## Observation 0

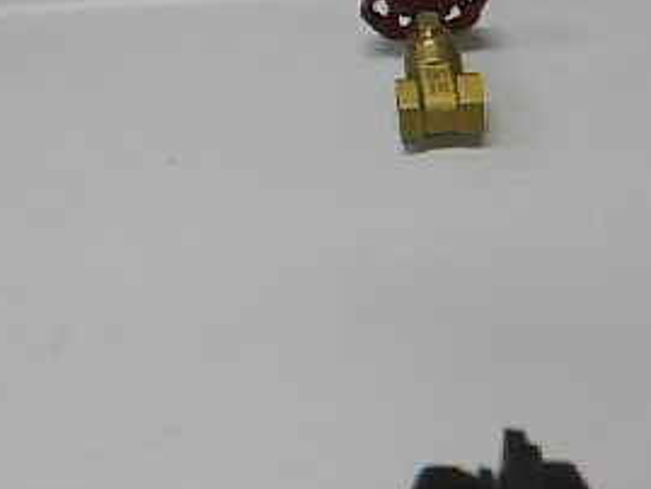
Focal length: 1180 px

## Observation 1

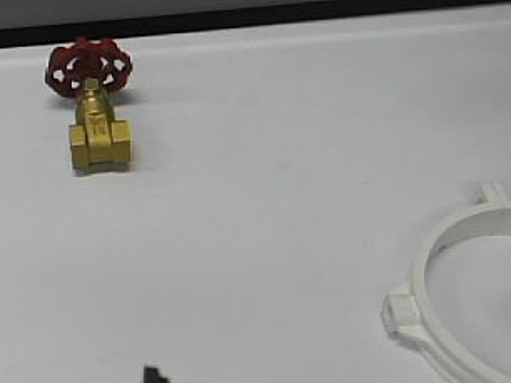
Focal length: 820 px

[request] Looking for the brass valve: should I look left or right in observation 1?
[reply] left
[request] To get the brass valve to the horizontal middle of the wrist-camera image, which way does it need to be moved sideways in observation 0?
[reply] left
